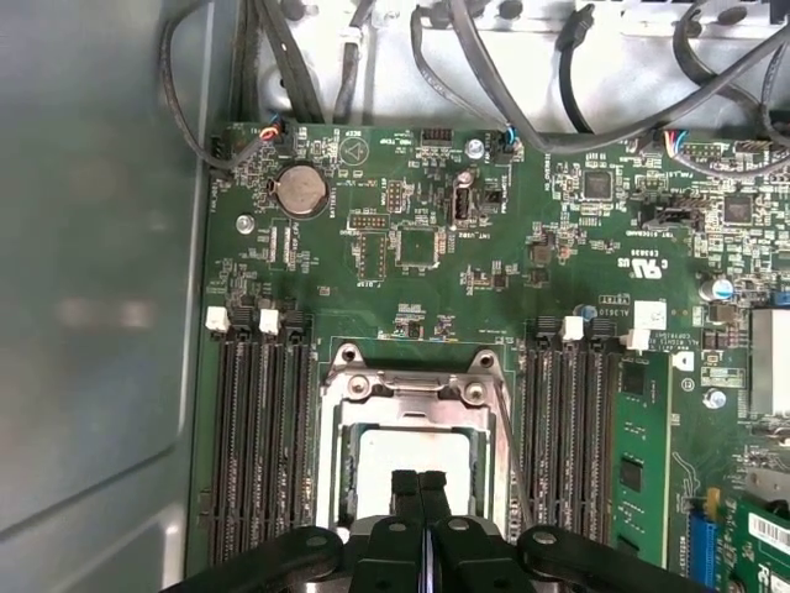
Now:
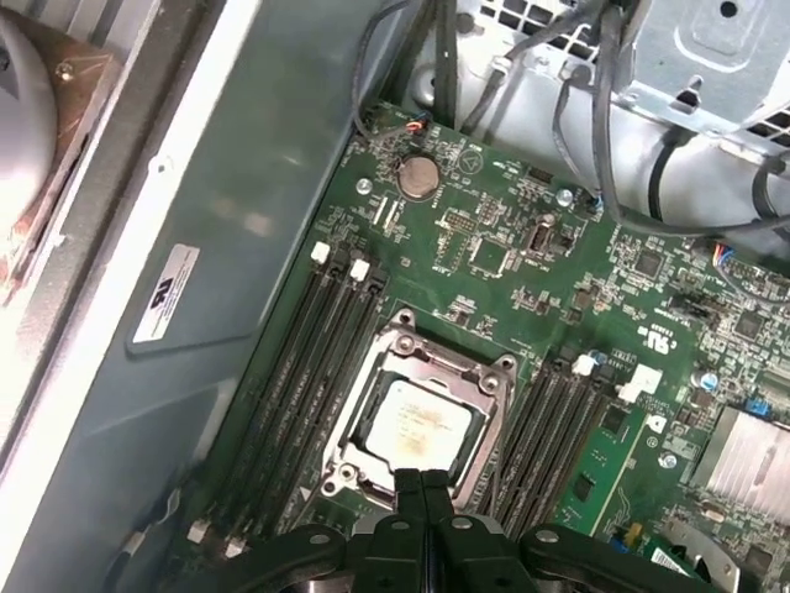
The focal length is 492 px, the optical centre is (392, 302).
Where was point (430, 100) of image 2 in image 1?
[287, 104]
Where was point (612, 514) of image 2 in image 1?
[679, 487]
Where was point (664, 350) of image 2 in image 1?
[657, 274]
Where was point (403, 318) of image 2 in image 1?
[346, 355]
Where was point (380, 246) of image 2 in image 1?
[289, 284]
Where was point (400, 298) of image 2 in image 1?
[334, 334]
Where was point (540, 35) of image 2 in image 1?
out of view
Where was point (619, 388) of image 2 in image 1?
[624, 339]
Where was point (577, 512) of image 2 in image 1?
[635, 505]
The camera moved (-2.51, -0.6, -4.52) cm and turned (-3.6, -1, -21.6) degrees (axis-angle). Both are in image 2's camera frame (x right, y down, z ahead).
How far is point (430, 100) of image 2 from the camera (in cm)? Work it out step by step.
Same point in image 1: (287, 104)
Lens distortion: small
Without the rotation = (287, 104) rotated by (3.6, 1, 21.6) degrees = (381, 44)
Disparity in y = 44 − 100 = -56 px
Pixels from centre = 44 − 302 = -258 px
Depth = (focal length × move down − pixels from centre × move ahead) / disparity = (492 × (-0.6) − (-258) × (-4.52)) / (-56) = (-295.2 − 1166.16) / (-56) = -1461.36 / (-56) = 26.1 cm
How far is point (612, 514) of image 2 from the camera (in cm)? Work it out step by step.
Same point in image 1: (679, 487)
Lens distortion: small
Without the rotation = (679, 487) rotated by (3.6, 1, 21.6) degrees = (601, 546)
Disparity in y = 546 − 514 = 32 px
Pixels from centre = 546 − 302 = 244 px
Depth = (focal length × move down − pixels from centre × move ahead) / disparity = (492 × (-0.6) − 244 × (-4.52)) / 32 = (-295.2 − (-1102.88)) / 32 = 807.68 / 32 = 25.2 cm
